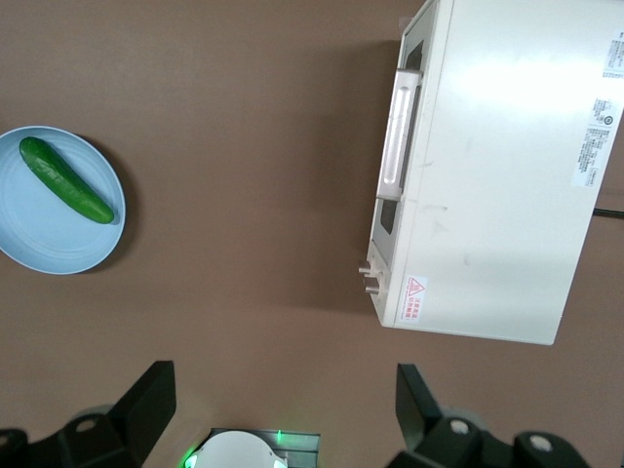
From the wrist camera's view, if the gripper slides left, is it moving toward or away from the oven at pixel (498, 166)?
1: toward
2: away from
2
In the camera's view, should the gripper head right or left to get from the handle at pixel (395, 137) to the oven at pixel (498, 166)?
1: left
2: right
2
